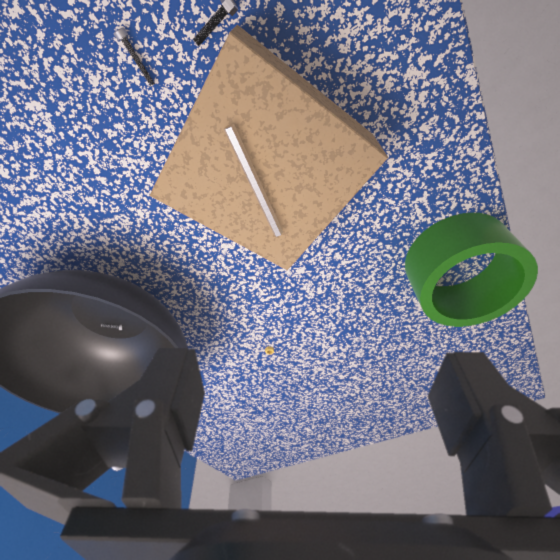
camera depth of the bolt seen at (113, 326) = 0.387 m
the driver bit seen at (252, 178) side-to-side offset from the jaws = 0.033 m to the left
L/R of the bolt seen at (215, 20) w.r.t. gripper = left
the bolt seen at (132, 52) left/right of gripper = left
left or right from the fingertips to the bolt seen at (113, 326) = left
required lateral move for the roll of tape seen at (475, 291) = right
